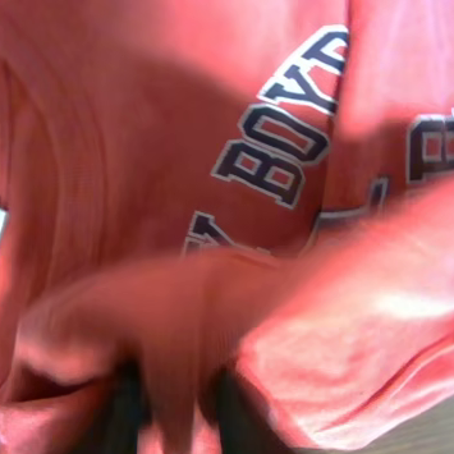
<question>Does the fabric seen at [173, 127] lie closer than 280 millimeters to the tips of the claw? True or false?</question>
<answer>True.</answer>
